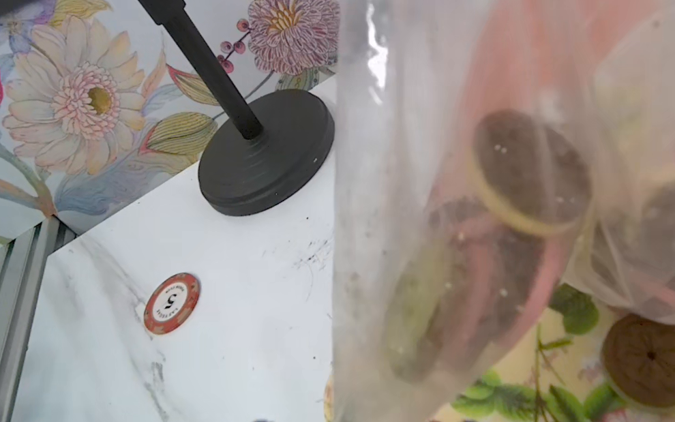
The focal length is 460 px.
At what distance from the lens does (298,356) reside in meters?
0.235

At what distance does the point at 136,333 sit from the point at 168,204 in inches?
4.19

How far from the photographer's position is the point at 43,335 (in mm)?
337

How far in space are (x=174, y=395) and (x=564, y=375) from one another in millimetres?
195

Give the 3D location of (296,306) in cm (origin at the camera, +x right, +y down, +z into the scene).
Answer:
(-2.2, 4.8, 25.5)

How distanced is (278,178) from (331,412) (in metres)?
0.150

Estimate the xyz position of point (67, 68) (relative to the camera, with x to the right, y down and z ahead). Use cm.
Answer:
(-21.7, -10.8, 38.1)

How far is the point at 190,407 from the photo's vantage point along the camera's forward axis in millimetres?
246

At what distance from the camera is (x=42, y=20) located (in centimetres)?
35.7

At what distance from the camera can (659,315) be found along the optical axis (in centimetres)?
15.1

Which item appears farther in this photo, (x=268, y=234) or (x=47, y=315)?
(x=47, y=315)

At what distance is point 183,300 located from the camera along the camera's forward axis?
11.70 inches

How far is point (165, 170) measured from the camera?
0.454 metres

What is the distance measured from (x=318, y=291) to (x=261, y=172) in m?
0.099

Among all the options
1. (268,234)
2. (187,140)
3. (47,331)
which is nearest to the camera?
(268,234)

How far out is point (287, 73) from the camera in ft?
1.427

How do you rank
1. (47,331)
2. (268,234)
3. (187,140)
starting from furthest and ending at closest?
(187,140) → (47,331) → (268,234)

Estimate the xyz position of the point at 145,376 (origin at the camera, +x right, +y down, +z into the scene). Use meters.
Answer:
(-0.109, 0.088, 0.272)

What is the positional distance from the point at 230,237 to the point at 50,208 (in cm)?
23.4

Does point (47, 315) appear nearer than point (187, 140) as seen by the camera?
Yes

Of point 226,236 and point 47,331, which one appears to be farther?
point 47,331

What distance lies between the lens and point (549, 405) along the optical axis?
0.167 metres

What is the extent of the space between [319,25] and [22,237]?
32.9 centimetres
